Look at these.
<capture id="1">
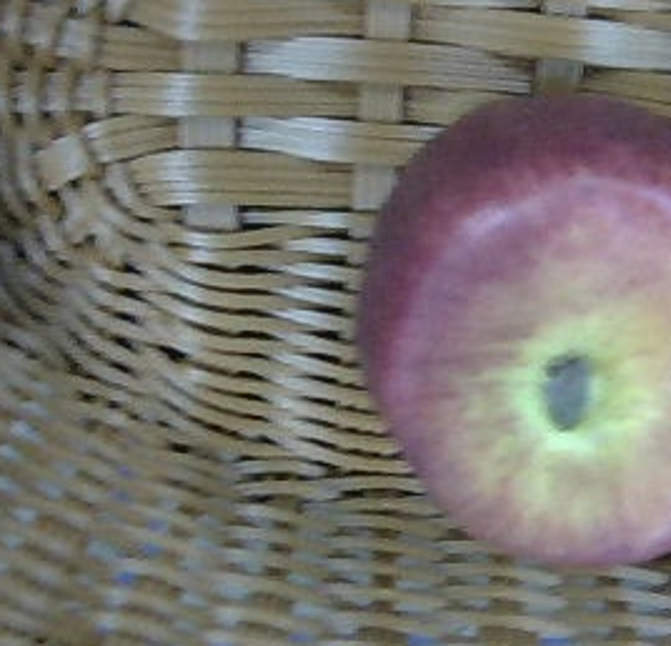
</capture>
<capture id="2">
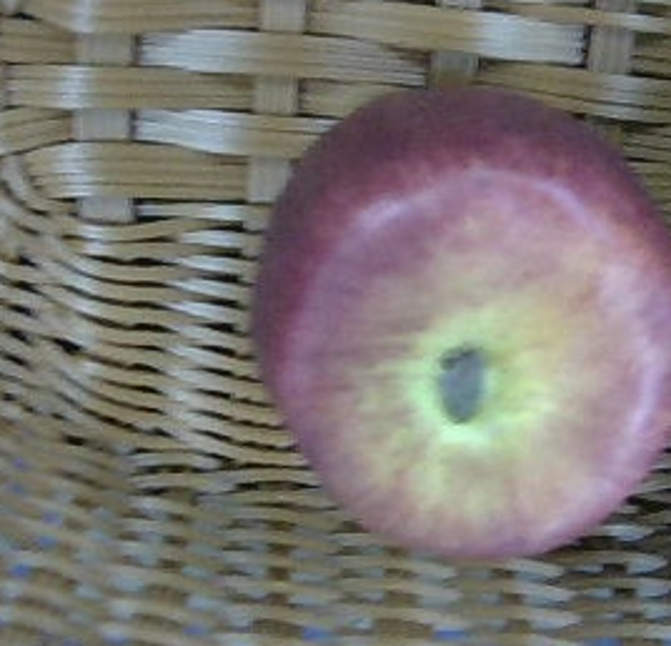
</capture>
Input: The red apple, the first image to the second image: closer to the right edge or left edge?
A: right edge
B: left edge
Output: B
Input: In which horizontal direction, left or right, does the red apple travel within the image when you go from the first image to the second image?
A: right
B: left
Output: B
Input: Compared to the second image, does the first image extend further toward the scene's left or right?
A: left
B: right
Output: A
